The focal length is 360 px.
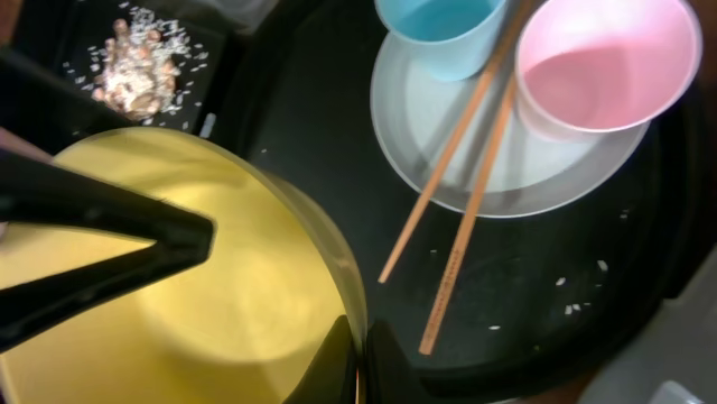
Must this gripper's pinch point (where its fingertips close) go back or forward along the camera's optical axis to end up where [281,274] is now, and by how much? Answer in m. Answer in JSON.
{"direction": "forward", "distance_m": 0.046}

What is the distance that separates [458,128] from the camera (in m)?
0.262

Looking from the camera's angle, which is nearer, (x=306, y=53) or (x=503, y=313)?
(x=503, y=313)

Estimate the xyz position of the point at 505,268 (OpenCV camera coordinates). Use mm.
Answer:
(111, 50, 267)

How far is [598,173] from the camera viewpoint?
23.6cm

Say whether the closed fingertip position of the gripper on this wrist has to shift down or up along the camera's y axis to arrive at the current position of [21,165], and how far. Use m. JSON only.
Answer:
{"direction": "up", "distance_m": 0.042}

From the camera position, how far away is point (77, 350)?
12.9cm

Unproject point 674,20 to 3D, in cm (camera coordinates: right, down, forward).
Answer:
(15.1, -8.5, 17.1)

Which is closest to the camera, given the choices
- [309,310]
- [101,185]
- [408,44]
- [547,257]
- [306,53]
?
[101,185]

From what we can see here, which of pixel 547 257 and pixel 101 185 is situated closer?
pixel 101 185

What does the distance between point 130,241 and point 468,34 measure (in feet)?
0.614

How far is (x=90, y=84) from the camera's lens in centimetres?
40.3

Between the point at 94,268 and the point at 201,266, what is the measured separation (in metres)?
0.052

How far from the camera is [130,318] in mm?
142

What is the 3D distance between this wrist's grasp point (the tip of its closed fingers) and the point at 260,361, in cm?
6.8

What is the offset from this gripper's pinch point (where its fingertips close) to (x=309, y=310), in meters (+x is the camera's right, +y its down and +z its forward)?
(-0.017, 0.006, 0.042)

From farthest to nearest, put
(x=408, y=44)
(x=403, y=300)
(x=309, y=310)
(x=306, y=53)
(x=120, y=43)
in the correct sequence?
(x=120, y=43) > (x=306, y=53) > (x=403, y=300) > (x=408, y=44) > (x=309, y=310)

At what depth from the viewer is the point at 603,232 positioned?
24.8 centimetres

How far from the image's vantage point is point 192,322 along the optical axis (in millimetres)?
149

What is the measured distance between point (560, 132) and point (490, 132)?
6.6cm

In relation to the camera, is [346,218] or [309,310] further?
[346,218]

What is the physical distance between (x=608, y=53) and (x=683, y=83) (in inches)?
2.53

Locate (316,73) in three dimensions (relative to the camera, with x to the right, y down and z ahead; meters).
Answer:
(-0.034, -0.113, 0.321)

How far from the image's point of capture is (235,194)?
137 mm

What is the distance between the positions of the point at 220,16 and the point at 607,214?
350 mm

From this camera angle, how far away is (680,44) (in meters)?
0.171

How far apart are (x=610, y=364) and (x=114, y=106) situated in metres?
0.494
